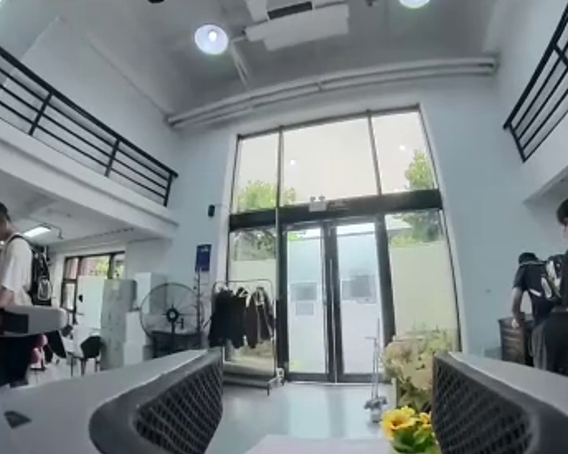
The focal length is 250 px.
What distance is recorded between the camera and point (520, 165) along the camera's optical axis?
2.575 m

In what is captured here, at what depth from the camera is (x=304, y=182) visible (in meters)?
4.005

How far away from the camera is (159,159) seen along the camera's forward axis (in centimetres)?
431.6

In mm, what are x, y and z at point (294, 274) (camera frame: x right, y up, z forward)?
(149, -701, 3620)

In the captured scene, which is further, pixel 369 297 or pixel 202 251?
pixel 202 251

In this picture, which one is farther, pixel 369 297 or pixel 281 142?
pixel 281 142

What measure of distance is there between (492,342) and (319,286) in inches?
94.75

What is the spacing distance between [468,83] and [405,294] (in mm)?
3713

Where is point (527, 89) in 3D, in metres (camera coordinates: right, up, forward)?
(3.017, 1.818, 2.055)

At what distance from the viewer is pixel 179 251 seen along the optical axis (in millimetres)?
4101

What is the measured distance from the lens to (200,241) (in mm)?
4003

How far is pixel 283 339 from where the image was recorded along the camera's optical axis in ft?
11.160

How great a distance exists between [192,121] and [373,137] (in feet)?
10.884

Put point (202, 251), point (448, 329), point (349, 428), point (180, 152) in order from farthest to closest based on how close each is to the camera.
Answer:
1. point (180, 152)
2. point (202, 251)
3. point (448, 329)
4. point (349, 428)

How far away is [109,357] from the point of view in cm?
360.4

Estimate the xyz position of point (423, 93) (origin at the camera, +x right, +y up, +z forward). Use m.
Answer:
(2.263, 2.284, 3.497)

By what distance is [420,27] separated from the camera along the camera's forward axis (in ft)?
10.352

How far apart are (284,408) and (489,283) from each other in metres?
2.846

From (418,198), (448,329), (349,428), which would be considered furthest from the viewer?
(418,198)

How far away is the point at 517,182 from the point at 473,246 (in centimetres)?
122.3

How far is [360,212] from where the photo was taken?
3.450m

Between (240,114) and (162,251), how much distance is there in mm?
2855
